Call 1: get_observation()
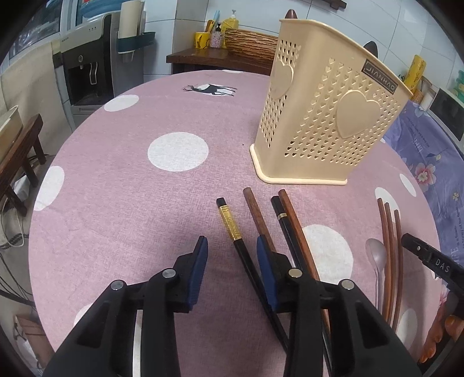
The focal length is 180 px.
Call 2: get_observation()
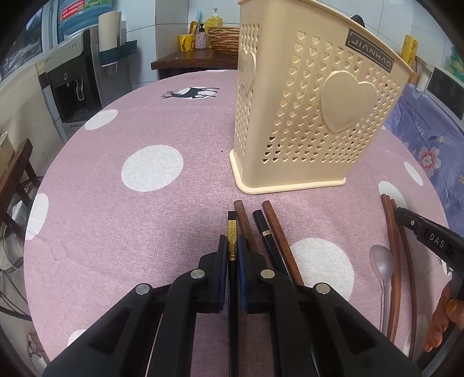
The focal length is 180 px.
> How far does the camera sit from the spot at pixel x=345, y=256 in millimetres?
128 millimetres.
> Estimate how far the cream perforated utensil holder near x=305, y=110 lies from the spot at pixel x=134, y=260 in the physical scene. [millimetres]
159 millimetres.
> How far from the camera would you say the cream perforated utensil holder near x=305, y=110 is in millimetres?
96 millimetres.
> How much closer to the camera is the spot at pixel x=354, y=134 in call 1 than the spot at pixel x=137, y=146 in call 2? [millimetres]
58 millimetres.
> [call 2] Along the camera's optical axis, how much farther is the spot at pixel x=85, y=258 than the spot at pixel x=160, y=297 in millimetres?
43 millimetres.
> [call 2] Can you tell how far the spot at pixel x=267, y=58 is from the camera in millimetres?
70 millimetres.
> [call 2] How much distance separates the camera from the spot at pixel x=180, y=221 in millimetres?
139 millimetres.
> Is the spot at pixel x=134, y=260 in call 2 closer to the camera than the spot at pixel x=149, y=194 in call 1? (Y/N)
Y.
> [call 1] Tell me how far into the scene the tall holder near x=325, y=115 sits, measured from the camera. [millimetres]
119 millimetres.
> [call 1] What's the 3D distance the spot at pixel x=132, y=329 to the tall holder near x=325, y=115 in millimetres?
183 millimetres.
